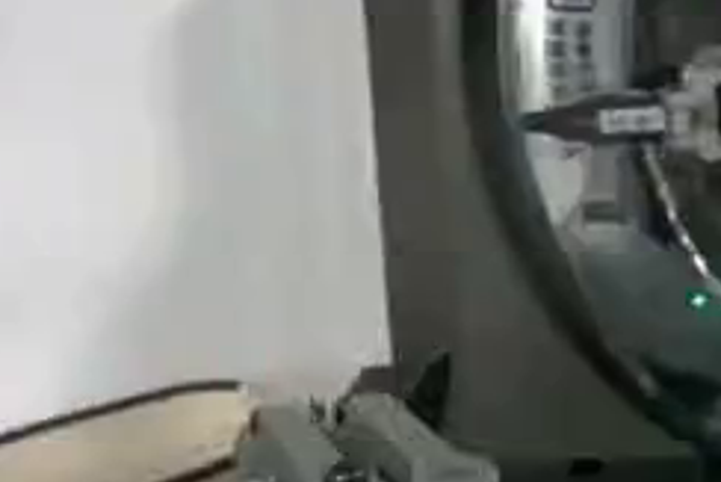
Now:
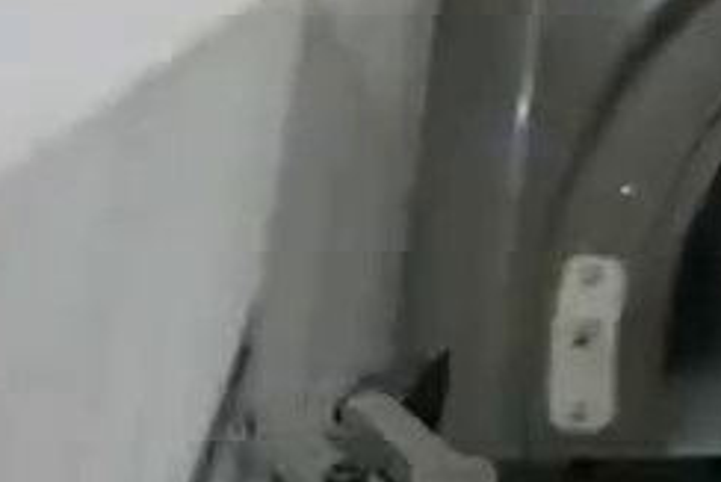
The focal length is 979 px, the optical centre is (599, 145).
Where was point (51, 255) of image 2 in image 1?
[243, 66]
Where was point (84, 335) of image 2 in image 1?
[286, 126]
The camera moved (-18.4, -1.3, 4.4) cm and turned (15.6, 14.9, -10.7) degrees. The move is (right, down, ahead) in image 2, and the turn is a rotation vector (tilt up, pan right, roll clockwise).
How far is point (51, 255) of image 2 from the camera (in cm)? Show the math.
In image 1: (243, 66)
Lens distortion: small
Corrected for the turn = (243, 66) rotated by (-15.6, -14.9, 10.7) degrees = (-88, 241)
Parallax in x = -88 - 51 = -139 px
Pixels from centre = -88 - 599 = -687 px
Depth = (focal length * move right - pixels from centre * move ahead) / parallax = (979 * (-18.4) - (-687) * 4.4) / (-139) = (-18013.6 - (-3022.8)) / (-139) = -14990.8 / (-139) = 107.8 cm
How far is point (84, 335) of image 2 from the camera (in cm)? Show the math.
In image 1: (286, 126)
Lens distortion: small
Corrected for the turn = (286, 126) rotated by (-15.6, -14.9, 10.7) degrees = (-57, 318)
Parallax in x = -57 - 84 = -141 px
Pixels from centre = -57 - 599 = -656 px
Depth = (focal length * move right - pixels from centre * move ahead) / parallax = (979 * (-18.4) - (-656) * 4.4) / (-141) = (-18013.6 - (-2886.4)) / (-141) = -15127.2 / (-141) = 107.3 cm
